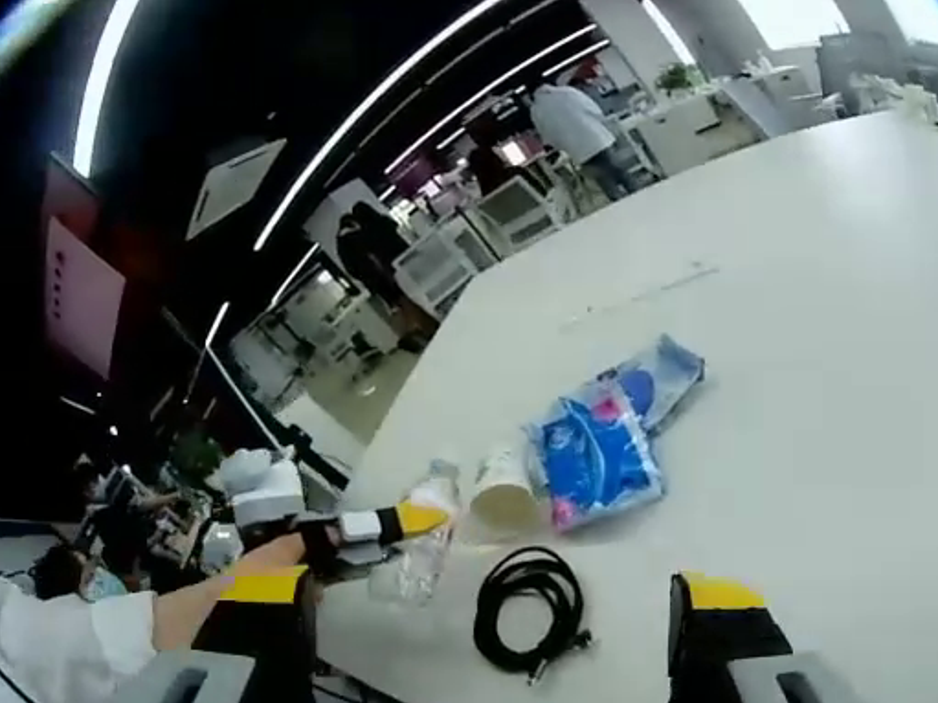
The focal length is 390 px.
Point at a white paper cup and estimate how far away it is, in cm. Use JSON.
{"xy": [500, 500], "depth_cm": 36.3}
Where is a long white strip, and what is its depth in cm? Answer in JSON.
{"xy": [289, 199], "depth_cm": 401.6}
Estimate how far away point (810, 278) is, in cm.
32.7
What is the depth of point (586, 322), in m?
0.597
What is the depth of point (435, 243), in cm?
288.1
